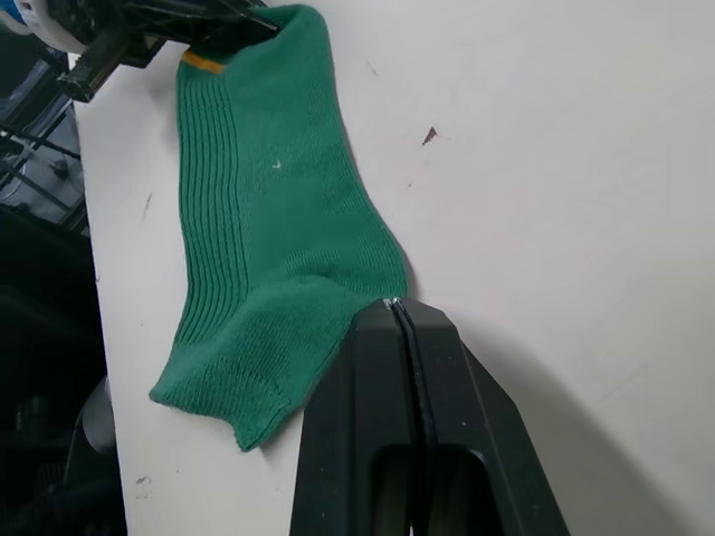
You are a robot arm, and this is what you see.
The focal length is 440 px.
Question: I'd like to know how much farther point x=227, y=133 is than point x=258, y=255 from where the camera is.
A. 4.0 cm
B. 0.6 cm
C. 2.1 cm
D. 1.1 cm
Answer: A. 4.0 cm

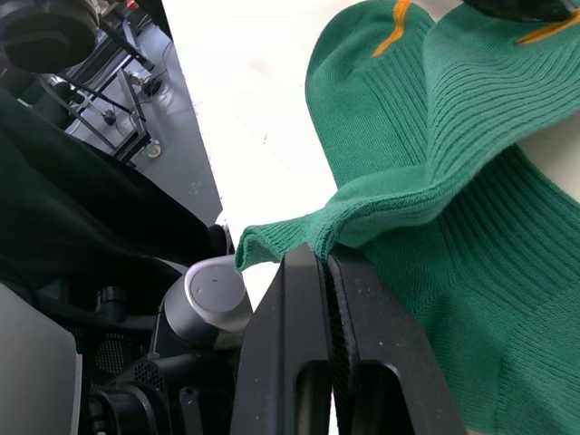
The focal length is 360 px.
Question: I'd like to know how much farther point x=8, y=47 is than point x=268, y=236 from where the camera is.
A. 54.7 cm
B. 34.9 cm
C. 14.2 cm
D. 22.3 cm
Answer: C. 14.2 cm

